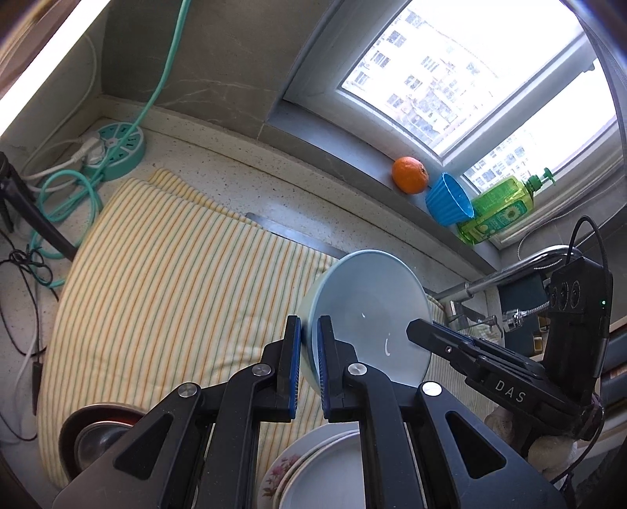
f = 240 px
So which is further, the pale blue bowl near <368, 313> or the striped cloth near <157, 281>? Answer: The striped cloth is the farther one.
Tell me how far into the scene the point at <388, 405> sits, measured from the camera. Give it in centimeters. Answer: Estimated at 5.9 centimeters.
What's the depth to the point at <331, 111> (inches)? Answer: That's 15.7 inches.
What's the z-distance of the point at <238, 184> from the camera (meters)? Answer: Maybe 0.363 meters.
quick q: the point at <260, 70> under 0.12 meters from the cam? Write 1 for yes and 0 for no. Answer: 0
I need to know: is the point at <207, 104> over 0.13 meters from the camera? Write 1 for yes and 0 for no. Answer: 1
